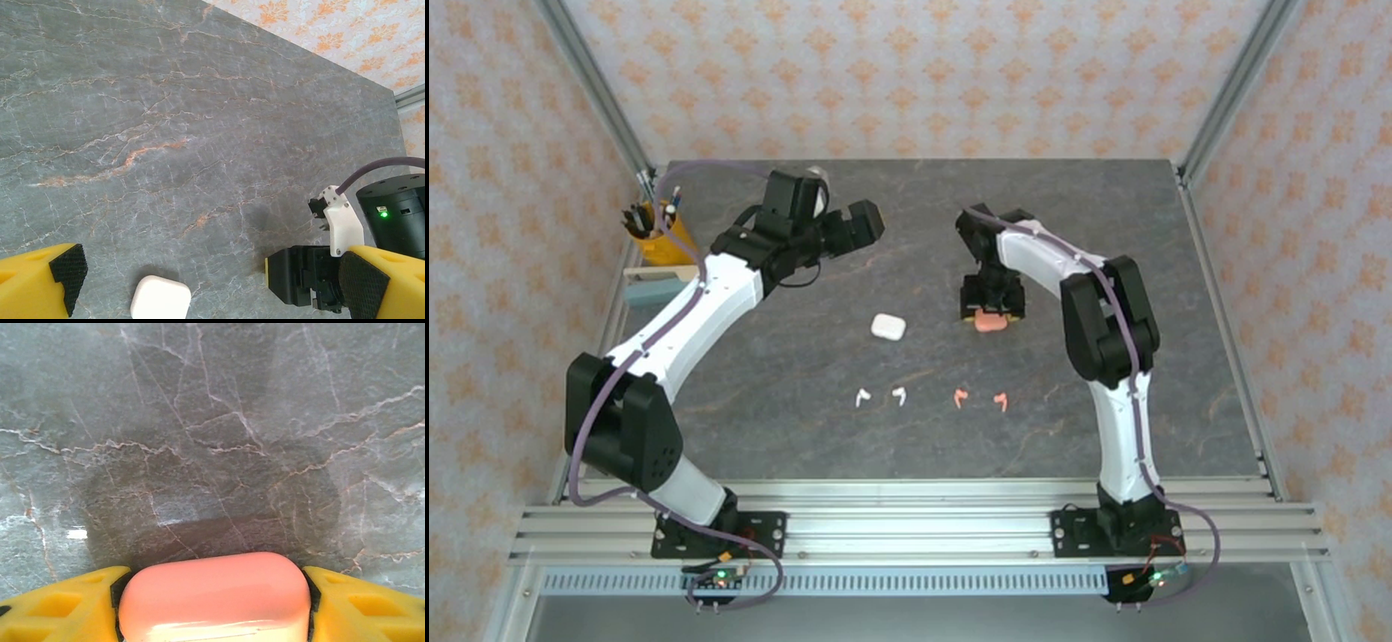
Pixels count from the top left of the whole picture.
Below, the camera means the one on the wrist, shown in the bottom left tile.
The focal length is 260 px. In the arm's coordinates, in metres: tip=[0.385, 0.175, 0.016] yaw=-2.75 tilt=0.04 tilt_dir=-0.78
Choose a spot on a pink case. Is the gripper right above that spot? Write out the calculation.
Pink case: pixel (213, 592)
Going straight down, the gripper lands at: (216, 577)
Offset right in the picture: about 0.000 m
Offset up in the picture: about 0.012 m, after correcting for the viewing angle (in raw pixels, the point is below the landing spot)
Picture right, in the arm's axes = (cos(yaw), sin(yaw)) = (cos(-2.75), sin(-2.75)) = (-0.924, -0.382)
Picture up, in the arm's axes = (-sin(yaw), cos(yaw)) = (0.382, -0.924)
Move = offset right * picture right + offset up * picture up = 0.000 * (-0.924, -0.382) + 0.012 * (0.382, -0.924) = (0.005, -0.011) m
Target = tip + move = (0.385, 0.175) + (0.005, -0.011) = (0.390, 0.164) m
Length of the move = sqrt(0.005^2 + (-0.011)^2) = 0.012 m
Lined up (within 0.02 m)? 0.012 < 0.02, so yes
